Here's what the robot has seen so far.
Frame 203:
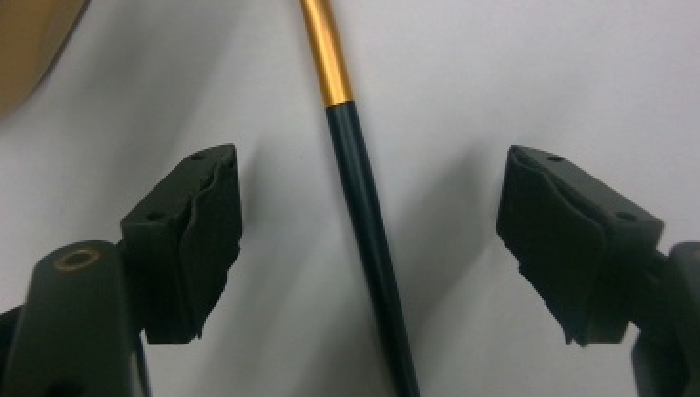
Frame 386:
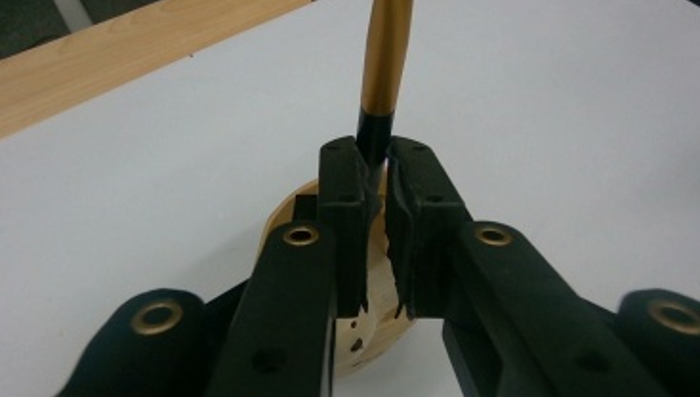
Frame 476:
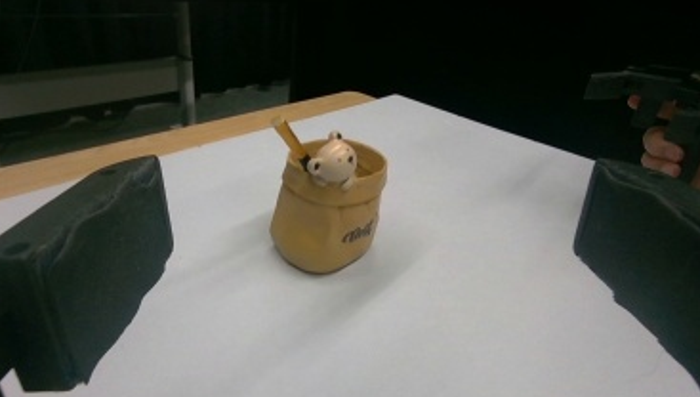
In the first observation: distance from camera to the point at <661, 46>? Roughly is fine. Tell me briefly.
Estimated at 0.11 metres.
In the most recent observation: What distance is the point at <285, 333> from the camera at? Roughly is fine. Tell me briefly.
Depth: 0.26 metres.
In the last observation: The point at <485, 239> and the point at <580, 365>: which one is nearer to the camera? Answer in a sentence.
The point at <580, 365> sits closer.
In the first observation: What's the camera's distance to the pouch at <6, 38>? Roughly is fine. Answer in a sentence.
It's roughly 0.08 metres from the lens.
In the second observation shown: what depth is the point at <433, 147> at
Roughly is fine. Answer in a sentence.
That's 0.28 metres.
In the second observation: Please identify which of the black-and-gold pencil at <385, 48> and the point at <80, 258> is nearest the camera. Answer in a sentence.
The black-and-gold pencil at <385, 48> is closest.
